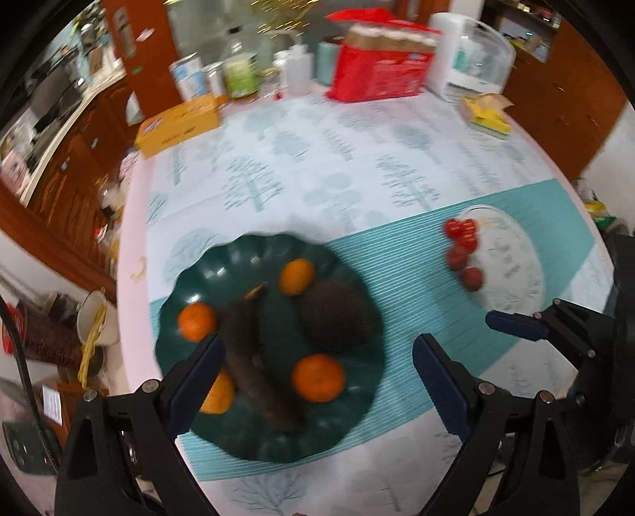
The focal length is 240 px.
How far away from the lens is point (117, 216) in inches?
44.76

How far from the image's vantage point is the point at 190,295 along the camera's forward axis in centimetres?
24.3

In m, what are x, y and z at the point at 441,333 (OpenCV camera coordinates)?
(0.145, 0.074, 0.250)

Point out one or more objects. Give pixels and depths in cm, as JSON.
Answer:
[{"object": "red cardboard box", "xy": [380, 75], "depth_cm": 38.8}]

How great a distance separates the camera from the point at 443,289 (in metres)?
0.272

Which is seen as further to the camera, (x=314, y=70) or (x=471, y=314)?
(x=314, y=70)

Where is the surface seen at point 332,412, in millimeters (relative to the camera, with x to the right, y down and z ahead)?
(15, 136, 203)

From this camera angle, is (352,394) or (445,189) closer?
(352,394)

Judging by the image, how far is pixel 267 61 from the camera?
404mm

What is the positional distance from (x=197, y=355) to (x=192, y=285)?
179 millimetres

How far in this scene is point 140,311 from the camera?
0.252 metres

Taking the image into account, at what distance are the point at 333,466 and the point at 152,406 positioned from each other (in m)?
0.218

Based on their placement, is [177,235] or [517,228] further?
[517,228]

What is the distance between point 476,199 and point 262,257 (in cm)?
35.7

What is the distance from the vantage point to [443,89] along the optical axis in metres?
0.468

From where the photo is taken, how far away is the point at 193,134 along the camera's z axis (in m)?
0.391

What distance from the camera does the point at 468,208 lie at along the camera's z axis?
1.080 ft

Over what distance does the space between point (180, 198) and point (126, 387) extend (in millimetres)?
1099
